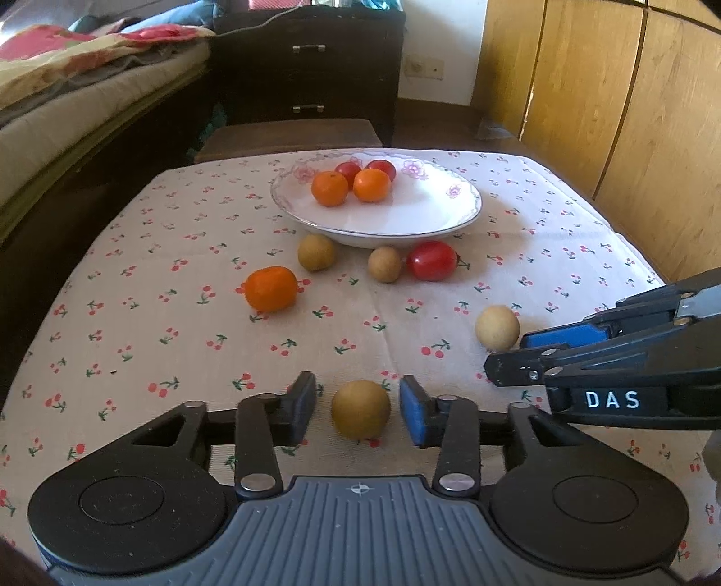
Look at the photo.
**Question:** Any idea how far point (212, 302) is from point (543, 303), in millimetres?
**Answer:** 241 mm.

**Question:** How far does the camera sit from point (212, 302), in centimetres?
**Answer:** 21.2 cm.

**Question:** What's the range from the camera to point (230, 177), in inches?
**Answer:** 14.6 in.

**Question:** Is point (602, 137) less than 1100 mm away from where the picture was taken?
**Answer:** Yes.

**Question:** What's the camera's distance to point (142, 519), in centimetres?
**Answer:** 4.2 cm.

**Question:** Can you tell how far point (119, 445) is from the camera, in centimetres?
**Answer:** 6.2 cm.

